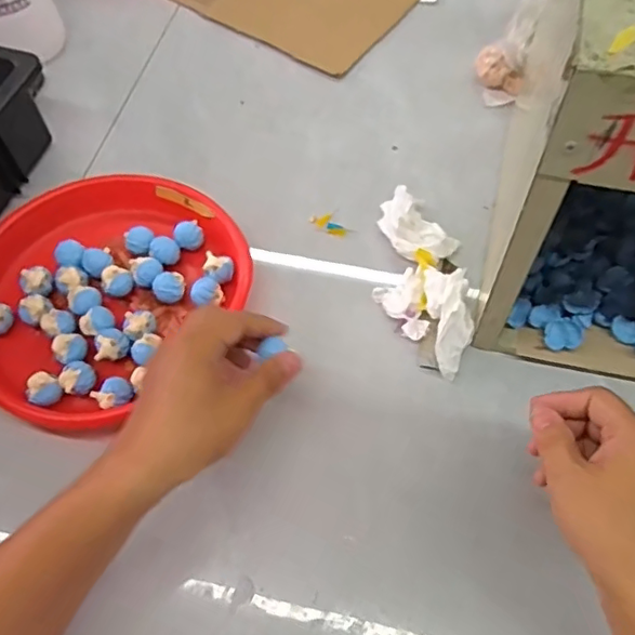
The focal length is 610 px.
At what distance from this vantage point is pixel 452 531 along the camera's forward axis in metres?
0.462

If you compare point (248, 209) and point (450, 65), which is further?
point (450, 65)

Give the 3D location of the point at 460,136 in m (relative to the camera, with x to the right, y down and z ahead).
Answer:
(0.154, -0.193, 0.662)

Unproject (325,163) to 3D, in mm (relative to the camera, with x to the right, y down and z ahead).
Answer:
(9, -159, 650)

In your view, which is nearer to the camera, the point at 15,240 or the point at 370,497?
the point at 370,497

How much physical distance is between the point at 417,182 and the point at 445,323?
7.40 inches

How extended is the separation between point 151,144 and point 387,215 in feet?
0.906

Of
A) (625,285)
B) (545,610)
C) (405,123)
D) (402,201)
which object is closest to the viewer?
(545,610)

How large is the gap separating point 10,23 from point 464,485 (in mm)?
671

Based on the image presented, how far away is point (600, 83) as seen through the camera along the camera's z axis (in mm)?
300

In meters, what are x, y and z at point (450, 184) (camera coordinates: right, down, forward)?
(0.138, -0.136, 0.631)

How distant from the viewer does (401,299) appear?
54.0 centimetres

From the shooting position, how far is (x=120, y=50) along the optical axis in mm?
754

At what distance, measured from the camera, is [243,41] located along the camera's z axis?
746 mm

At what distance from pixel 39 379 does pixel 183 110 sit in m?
0.351

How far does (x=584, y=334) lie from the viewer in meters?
0.505

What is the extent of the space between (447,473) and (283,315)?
0.193 metres

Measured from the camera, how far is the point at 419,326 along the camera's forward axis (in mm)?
531

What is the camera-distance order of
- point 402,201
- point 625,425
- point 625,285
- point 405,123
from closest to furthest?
point 625,425 < point 625,285 < point 402,201 < point 405,123

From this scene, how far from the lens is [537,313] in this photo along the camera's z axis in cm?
51.7

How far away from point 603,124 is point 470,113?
385 millimetres

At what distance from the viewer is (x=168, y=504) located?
469 millimetres
